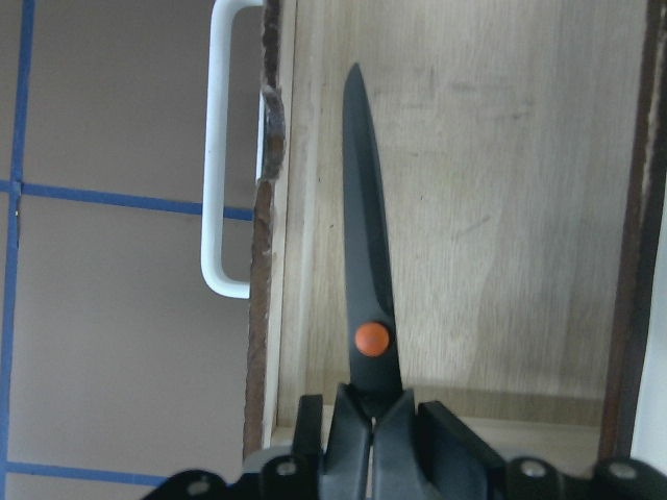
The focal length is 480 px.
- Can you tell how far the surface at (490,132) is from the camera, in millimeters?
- In camera coordinates, the surface at (490,132) has a depth of 284 mm.
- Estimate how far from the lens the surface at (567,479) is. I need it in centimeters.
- The distance between the lens and the surface at (567,479) is 10.5 cm.
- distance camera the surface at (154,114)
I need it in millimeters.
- The depth of the surface at (154,114) is 403 mm.
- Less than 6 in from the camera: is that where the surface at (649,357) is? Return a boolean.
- false
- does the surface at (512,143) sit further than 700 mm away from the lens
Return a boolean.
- false
